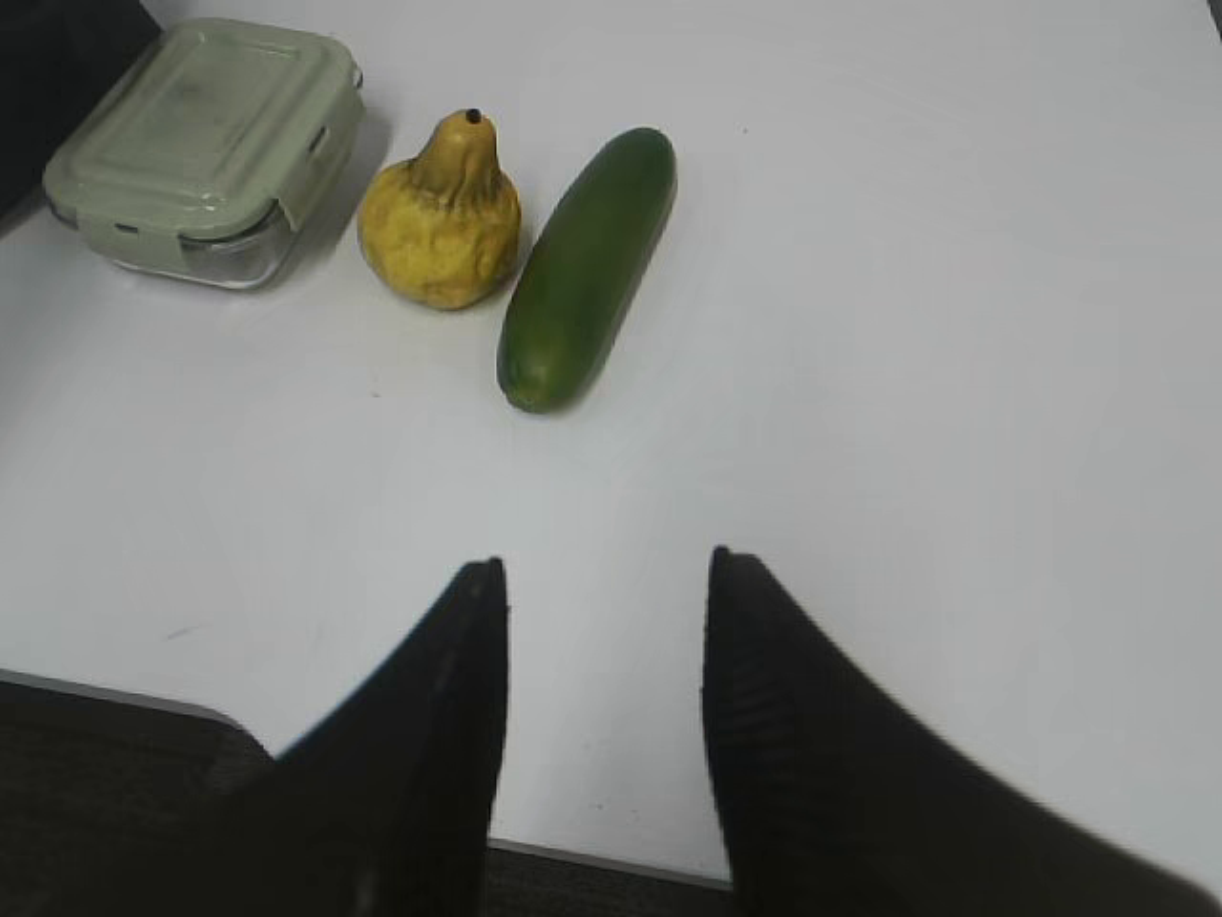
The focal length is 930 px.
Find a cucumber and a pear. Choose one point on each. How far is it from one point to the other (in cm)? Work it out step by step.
Cucumber: at (587, 264), depth: about 40.6 cm
Pear: at (442, 214), depth: about 39.4 cm
Gap across the image: about 6.3 cm
Depth gap = 40.6 - 39.4 = 1.2 cm
Distance = sqrt(gap across the image^2 + depth gap^2) = sqrt(6.3^2 + 1.2^2) = 6.4 cm
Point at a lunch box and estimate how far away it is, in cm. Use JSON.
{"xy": [207, 151], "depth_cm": 40.3}
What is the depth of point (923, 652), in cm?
35.4
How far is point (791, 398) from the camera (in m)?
0.417
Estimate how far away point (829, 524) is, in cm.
38.2
